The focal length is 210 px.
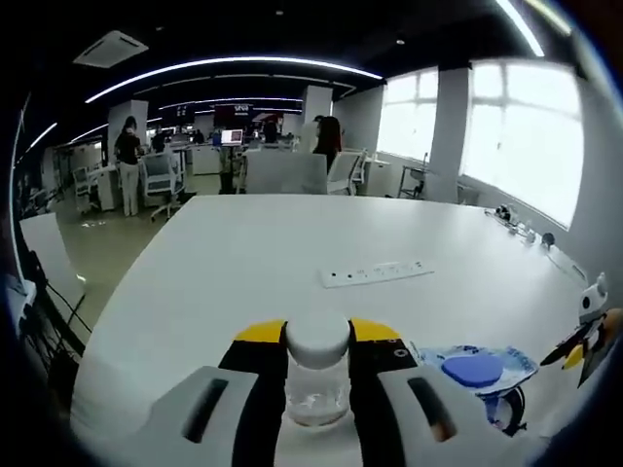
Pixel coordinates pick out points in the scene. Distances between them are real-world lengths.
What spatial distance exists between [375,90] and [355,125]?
46.67 inches

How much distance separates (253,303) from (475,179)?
9.033 ft

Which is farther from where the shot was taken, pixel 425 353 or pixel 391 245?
pixel 391 245

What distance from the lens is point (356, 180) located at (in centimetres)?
321.2

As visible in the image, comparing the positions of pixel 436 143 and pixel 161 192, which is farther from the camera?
pixel 436 143

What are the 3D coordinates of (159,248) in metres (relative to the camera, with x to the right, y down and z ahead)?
(-0.416, 0.047, 0.415)

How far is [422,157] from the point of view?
2.950 m

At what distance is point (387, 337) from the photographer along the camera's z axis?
3.37 inches

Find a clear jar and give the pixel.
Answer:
(317,375)

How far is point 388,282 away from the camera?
1.339 feet

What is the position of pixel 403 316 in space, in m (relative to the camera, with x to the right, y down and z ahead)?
(0.151, 0.153, 0.320)

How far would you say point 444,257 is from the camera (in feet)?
1.705

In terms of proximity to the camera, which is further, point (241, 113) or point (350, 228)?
point (241, 113)

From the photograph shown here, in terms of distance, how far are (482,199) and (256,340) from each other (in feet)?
8.928

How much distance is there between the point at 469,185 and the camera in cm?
204.9

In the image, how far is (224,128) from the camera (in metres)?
2.759

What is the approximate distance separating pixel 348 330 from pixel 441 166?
3.153 m

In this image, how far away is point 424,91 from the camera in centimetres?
257.1
